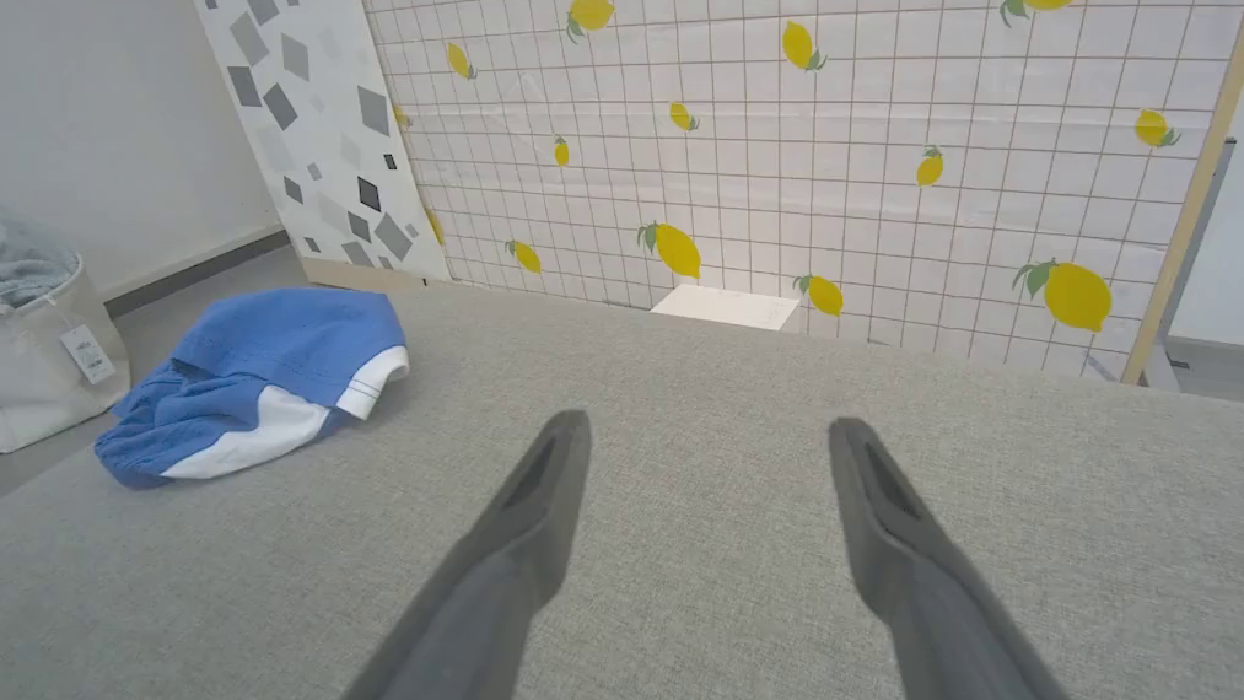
[request] Of the pale cloth basket and the garment seen at x=290, y=354, which lies nearer to the camera?
[reply] the garment
[request] Can you estimate how long the garment seen at x=290, y=354 is? Report lengths in cm. A rough figure will do.
[reply] about 19 centimetres
[request] Not the pixel distance, the real one: how far is the pale cloth basket seen at x=17, y=405 from the garment seen at x=290, y=354? Report lengths in cm. A rough figure will do.
[reply] about 125 centimetres
